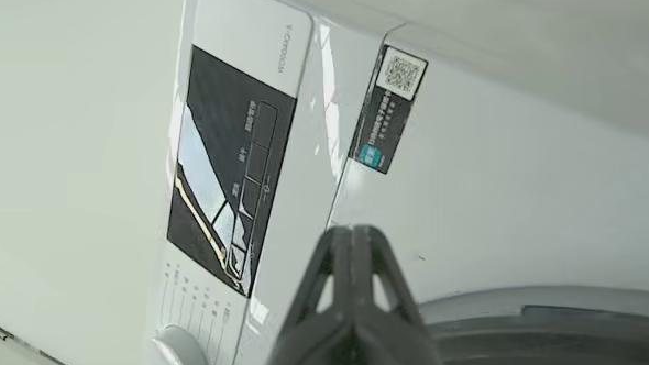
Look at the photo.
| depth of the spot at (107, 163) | 121.5 centimetres |
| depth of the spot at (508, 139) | 27.6 centimetres |
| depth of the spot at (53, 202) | 133.0 centimetres |
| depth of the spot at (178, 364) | 43.1 centimetres |
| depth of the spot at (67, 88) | 118.1 centimetres |
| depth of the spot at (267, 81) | 32.9 centimetres |
